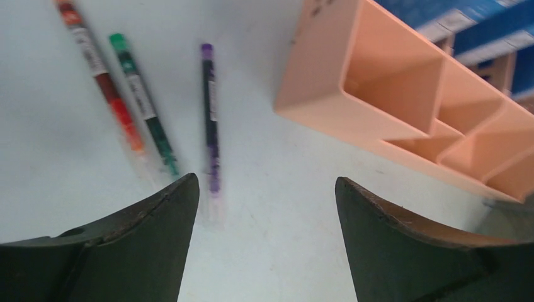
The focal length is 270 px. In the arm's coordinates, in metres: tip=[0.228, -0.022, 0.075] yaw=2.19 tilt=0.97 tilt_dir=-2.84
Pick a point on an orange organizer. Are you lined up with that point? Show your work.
Orange organizer: pixel (377, 89)
Spot straight below the gripper: (229, 176)
Gap right in the picture ≈ 0.129 m
Gap up in the picture ≈ 0.075 m
Picture right, in the arm's axes = (cos(yaw), sin(yaw)) = (cos(2.19), sin(2.19)) = (-0.580, 0.814)
Picture up, in the arm's axes = (-sin(yaw), cos(yaw)) = (-0.814, -0.580)
Move = gap right × picture right + gap up × picture up = 0.129 × (-0.580, 0.814) + 0.075 × (-0.814, -0.580) = (-0.136, 0.062) m
New position = tip + move = (0.228, -0.022) + (-0.136, 0.062) = (0.092, 0.040) m
Length of the move = √((-0.136)² + 0.062²) = 0.149 m
Lined up (within 0.02 m)? 0.149 ≥ 0.02, so no
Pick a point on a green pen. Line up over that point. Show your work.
Green pen: pixel (117, 39)
Spot straight below the gripper: (229, 176)
Gap right in the picture ≈ -0.078 m
Gap up in the picture ≈ 0.095 m
Picture right, in the arm's axes = (cos(yaw), sin(yaw)) = (cos(2.19), sin(2.19)) = (-0.580, 0.814)
Picture up, in the arm's axes = (-sin(yaw), cos(yaw)) = (-0.814, -0.580)
Move = gap right × picture right + gap up × picture up = -0.078 × (-0.580, 0.814) + 0.095 × (-0.814, -0.580) = (-0.032, -0.119) m
New position = tip + move = (0.228, -0.022) + (-0.032, -0.119) = (0.196, -0.141) m
Length of the move = √((-0.032)² + (-0.119)²) = 0.123 m
Lined up before the move (within 0.02 m)? 0.123 ≥ 0.02, so no
